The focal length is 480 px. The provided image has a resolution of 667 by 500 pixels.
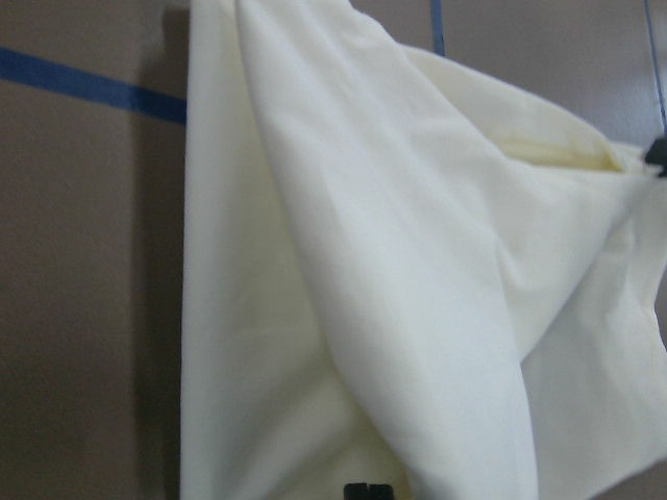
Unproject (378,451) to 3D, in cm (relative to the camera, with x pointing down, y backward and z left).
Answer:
(7.0, -17.0, -1.6)

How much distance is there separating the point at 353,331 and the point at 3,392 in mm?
100

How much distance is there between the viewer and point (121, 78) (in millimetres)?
168

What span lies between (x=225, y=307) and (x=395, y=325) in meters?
0.059

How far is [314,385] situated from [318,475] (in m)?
0.031

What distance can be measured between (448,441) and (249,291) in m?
0.086

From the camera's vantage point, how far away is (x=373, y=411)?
156mm

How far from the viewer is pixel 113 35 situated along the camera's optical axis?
0.170 meters

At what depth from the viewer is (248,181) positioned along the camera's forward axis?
0.176 m

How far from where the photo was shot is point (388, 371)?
15.3 centimetres

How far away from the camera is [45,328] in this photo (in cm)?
14.0

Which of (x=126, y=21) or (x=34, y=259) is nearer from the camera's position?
(x=34, y=259)

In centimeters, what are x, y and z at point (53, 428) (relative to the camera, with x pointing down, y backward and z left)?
(5.0, -13.7, 8.0)

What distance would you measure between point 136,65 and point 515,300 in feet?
0.639

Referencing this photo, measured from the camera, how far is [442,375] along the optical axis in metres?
0.170

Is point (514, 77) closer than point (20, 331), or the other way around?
point (20, 331)

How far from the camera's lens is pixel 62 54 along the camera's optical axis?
0.518 feet

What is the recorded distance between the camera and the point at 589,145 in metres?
0.320

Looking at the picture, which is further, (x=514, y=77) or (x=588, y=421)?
(x=514, y=77)

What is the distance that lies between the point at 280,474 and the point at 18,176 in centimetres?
12.7

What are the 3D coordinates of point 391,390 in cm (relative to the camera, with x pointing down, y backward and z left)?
(4.3, -15.3, -1.8)

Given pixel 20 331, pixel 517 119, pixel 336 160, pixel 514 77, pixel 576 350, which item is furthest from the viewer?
pixel 514 77

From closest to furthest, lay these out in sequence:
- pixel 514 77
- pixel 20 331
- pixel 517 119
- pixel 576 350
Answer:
1. pixel 20 331
2. pixel 517 119
3. pixel 576 350
4. pixel 514 77
